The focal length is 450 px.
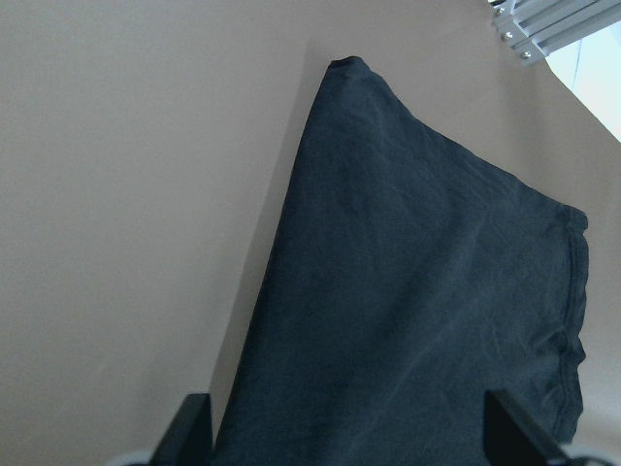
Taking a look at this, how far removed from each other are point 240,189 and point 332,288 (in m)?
0.090

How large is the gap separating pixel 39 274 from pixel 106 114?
97 millimetres

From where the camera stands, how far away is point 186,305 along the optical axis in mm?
254

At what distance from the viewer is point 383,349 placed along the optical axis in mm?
315

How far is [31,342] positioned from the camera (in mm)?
211

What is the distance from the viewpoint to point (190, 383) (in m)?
0.245

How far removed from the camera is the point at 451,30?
0.443 metres

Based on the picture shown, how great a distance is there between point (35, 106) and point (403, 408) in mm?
291

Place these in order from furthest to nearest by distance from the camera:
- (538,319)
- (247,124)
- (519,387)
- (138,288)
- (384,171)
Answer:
(538,319) > (519,387) > (384,171) > (247,124) > (138,288)

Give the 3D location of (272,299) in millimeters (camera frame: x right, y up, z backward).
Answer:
(-24, -40, -280)

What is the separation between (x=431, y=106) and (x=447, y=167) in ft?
0.195

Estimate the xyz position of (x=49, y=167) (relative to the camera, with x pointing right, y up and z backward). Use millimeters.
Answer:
(-135, 35, -233)

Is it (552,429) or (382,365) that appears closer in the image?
(382,365)

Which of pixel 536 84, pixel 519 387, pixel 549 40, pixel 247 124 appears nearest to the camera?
pixel 247 124

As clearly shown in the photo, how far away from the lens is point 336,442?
0.909ft

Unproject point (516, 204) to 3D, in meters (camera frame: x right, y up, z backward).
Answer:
(0.205, 0.031, -0.450)

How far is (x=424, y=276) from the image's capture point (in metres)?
0.356

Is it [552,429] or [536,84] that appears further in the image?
[536,84]

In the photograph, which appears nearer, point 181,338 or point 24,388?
point 24,388

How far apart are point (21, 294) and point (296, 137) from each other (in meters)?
0.196

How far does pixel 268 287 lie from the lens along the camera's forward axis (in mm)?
280

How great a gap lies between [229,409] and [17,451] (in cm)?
9.9

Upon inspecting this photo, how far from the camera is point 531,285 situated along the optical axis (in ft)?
1.413
